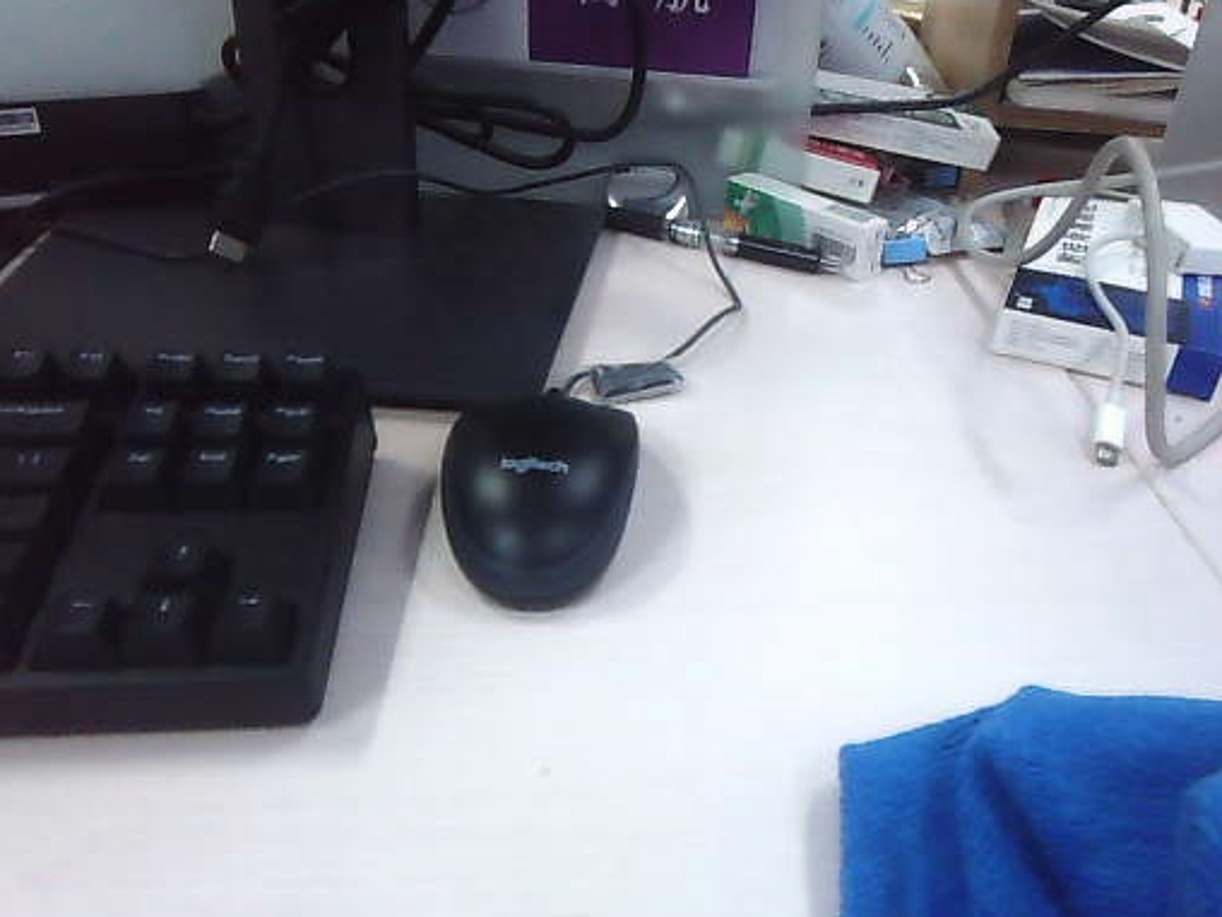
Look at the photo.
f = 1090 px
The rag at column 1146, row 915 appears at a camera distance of 9in.
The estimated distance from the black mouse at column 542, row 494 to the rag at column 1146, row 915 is 8in.
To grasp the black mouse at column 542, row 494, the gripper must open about 2in.
